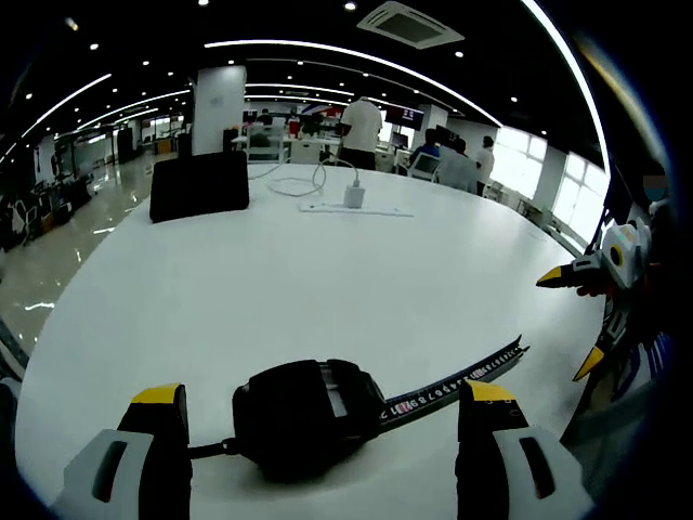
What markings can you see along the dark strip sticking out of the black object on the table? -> Numbers and ruler-like marks
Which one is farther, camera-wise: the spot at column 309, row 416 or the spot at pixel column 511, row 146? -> spot at pixel column 511, row 146
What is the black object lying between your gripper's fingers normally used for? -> Measuring lengths
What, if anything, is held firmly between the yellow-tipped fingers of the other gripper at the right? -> Nothing
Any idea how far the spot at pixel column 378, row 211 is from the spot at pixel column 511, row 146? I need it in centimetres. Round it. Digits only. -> 577
